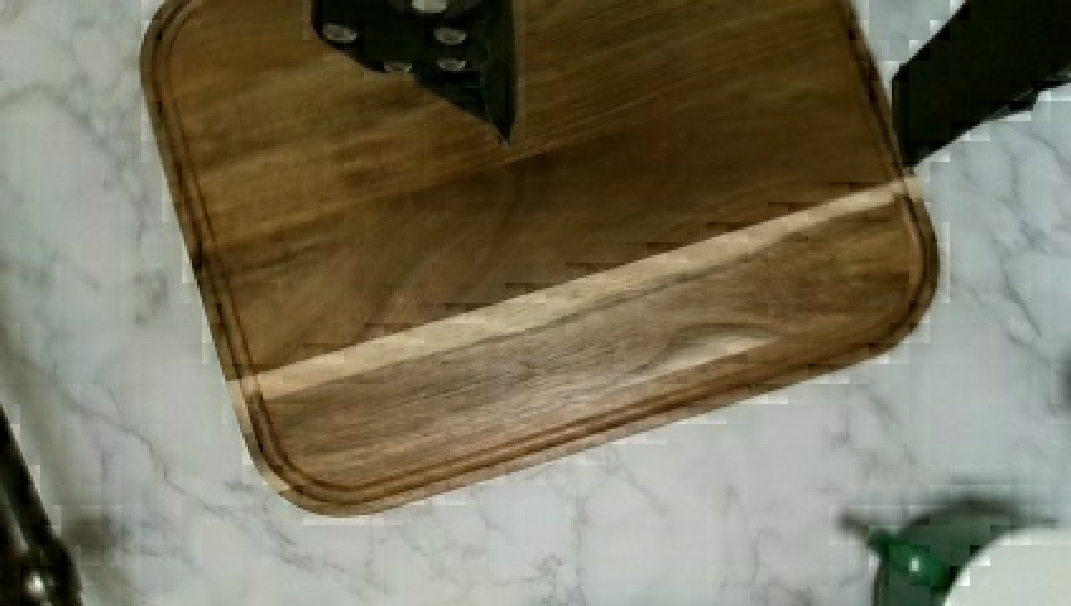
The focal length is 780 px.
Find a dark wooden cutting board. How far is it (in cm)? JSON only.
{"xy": [486, 304], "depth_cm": 42.2}
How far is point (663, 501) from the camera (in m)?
0.43
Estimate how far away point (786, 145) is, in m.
0.43
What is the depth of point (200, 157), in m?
0.42
